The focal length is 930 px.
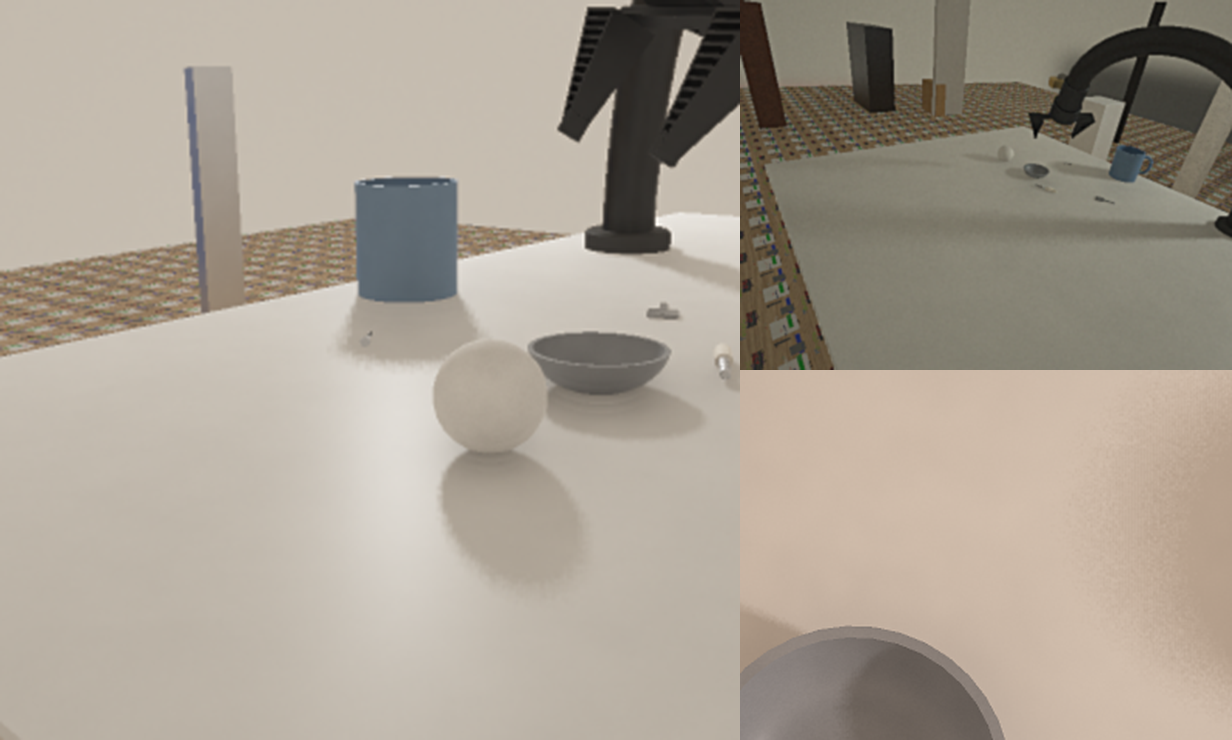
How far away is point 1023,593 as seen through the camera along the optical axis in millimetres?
270

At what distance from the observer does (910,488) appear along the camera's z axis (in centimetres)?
27.3

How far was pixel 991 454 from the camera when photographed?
27.8 cm

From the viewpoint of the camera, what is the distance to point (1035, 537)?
0.898 feet

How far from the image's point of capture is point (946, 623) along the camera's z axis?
26.6 cm

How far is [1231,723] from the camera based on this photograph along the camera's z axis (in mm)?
267

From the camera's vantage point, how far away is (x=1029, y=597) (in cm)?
27.0

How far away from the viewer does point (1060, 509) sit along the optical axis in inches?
10.88
